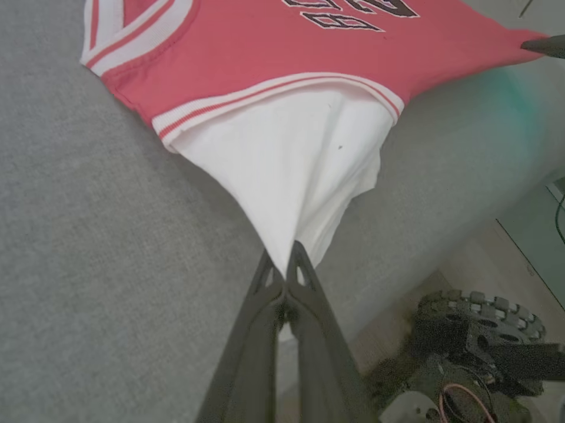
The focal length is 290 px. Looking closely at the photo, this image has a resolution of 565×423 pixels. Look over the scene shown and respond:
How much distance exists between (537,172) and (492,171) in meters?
0.107

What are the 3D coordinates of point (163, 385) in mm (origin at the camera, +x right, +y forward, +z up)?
(-58, 135, -85)

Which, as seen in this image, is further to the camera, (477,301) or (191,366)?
(477,301)

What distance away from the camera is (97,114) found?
15.7 cm

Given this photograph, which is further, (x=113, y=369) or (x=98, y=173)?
(x=98, y=173)

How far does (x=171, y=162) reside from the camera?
163 mm

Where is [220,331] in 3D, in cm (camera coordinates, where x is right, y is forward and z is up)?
(-3.3, 15.1, -6.4)

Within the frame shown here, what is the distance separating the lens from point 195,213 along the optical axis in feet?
0.525

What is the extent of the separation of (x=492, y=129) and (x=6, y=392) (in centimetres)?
42.6

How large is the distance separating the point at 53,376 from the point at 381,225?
20.7cm

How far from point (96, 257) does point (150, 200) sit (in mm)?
38

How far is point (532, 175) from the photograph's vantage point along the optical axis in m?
0.334

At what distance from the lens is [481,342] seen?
1.418ft

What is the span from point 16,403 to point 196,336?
0.077 m

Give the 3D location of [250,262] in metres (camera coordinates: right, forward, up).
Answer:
(-0.018, 0.166, -0.030)

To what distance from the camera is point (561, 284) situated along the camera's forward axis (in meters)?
0.747

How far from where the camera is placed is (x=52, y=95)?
0.500 ft

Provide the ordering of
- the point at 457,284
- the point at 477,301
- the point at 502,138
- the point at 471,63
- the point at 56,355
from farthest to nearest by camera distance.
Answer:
the point at 457,284 → the point at 477,301 → the point at 502,138 → the point at 471,63 → the point at 56,355

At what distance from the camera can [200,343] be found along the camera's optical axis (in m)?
0.146

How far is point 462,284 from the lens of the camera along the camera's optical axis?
0.678m

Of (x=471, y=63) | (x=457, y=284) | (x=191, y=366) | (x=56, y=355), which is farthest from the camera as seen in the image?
(x=457, y=284)

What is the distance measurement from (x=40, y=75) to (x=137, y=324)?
0.473ft

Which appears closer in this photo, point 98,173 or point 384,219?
point 98,173
